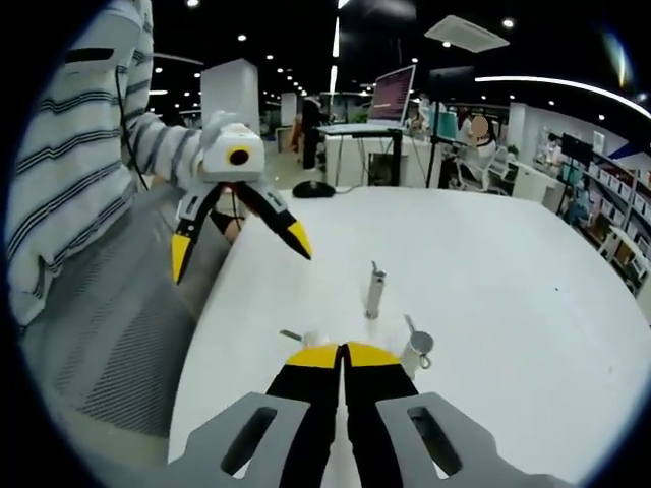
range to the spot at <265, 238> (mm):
378
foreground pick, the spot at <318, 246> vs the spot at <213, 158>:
spot at <213, 158>
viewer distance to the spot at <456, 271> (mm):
300
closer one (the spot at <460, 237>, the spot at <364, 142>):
spot at <460, 237>
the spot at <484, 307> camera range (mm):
235
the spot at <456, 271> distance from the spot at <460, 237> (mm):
121
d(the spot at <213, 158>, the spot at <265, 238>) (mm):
199
